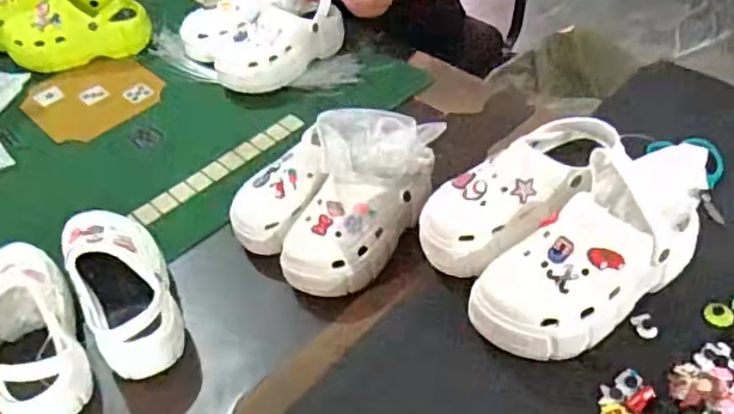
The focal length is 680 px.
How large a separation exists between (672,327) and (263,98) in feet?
2.53

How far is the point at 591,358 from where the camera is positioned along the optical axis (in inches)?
26.29

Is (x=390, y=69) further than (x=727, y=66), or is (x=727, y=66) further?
(x=727, y=66)

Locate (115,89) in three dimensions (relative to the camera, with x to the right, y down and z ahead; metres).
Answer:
(-0.436, -0.204, 1.179)

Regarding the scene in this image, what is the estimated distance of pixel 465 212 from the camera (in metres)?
0.71

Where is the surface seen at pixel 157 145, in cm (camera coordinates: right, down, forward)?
(-35.3, -10.3, 114.5)

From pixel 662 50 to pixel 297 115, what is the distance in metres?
1.52

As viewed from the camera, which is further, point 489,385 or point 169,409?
point 169,409

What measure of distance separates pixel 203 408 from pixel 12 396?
0.20 meters

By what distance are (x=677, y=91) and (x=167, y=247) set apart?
737 millimetres

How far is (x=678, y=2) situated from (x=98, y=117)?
2087mm

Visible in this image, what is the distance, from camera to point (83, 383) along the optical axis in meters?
0.76

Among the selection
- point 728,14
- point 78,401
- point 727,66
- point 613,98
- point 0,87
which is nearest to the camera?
point 78,401

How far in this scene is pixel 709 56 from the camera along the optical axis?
2.12 meters

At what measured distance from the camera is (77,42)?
3.986ft

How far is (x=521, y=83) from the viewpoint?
4.413 feet

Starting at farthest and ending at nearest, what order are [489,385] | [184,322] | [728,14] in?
[728,14] → [184,322] → [489,385]

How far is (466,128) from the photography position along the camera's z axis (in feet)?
3.48

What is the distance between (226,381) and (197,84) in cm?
58.0

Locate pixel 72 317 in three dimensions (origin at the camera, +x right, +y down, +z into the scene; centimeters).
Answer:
(-35.9, 13.5, 83.0)

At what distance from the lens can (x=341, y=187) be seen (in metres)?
0.86

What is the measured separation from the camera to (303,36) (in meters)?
1.17

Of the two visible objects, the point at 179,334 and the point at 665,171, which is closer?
the point at 665,171
